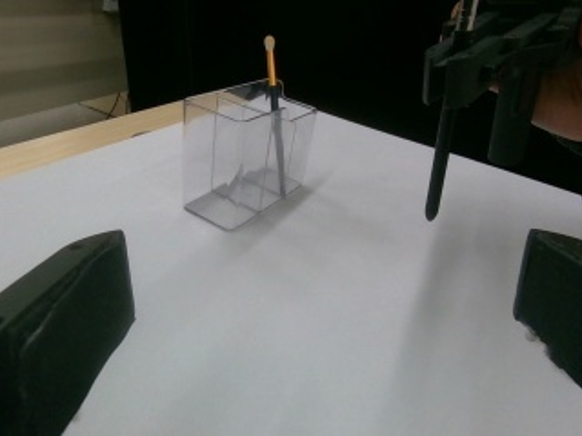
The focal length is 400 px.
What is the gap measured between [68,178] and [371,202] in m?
0.302

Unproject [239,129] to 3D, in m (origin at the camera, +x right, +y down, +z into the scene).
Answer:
(-0.038, -0.064, 0.288)

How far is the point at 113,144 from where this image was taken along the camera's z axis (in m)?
0.440

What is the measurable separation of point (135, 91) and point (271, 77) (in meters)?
1.140

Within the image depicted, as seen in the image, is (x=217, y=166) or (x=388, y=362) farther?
(x=217, y=166)

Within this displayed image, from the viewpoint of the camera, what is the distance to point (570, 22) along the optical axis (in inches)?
7.73

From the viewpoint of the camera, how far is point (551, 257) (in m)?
0.073

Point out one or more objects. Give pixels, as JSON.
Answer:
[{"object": "orange-tipped stick", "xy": [270, 77]}]

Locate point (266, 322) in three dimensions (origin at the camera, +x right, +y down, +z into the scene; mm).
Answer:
(-17, 70, 262)

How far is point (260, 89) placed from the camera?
387 millimetres

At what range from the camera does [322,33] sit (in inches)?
41.25

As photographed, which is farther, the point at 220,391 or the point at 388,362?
the point at 388,362

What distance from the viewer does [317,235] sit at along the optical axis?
1.167ft

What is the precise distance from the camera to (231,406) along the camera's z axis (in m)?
0.210

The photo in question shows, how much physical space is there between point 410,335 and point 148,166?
0.302 m

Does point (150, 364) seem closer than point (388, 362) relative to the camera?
Yes

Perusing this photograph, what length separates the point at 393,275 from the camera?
32.6 centimetres

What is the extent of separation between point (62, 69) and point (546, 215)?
5.489 feet
